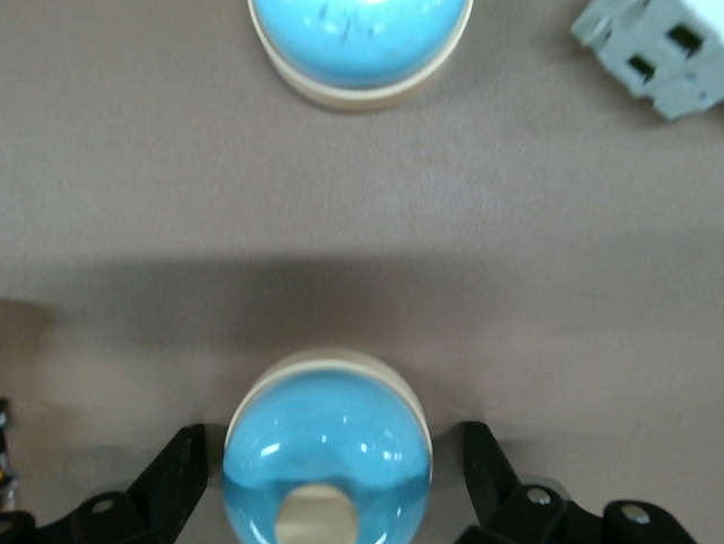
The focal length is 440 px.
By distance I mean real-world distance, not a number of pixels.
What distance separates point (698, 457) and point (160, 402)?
176 millimetres

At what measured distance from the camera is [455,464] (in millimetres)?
144

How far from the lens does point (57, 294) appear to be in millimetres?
140

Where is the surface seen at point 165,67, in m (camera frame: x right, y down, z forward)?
(-0.060, -0.062, 0.134)

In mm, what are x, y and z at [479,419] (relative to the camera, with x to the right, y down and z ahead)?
(38, 48, 142)

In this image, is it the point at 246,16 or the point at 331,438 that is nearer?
the point at 331,438

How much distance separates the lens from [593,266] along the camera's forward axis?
13.8cm

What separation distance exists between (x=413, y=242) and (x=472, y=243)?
0.02 meters

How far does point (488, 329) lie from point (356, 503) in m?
0.07

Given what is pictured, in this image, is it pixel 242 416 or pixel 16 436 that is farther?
pixel 16 436

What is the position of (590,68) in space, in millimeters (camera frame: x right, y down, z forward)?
(69, -62, 133)

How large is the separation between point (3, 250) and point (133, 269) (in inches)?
1.65

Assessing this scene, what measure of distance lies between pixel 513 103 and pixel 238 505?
13.9 centimetres

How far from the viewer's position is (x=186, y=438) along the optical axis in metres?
0.14

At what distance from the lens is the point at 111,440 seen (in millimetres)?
144

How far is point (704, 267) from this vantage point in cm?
13.7

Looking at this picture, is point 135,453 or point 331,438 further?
point 135,453

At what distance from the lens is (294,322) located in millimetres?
141

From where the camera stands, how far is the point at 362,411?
116mm

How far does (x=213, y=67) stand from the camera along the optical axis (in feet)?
0.44

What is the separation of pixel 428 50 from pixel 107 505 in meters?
0.14
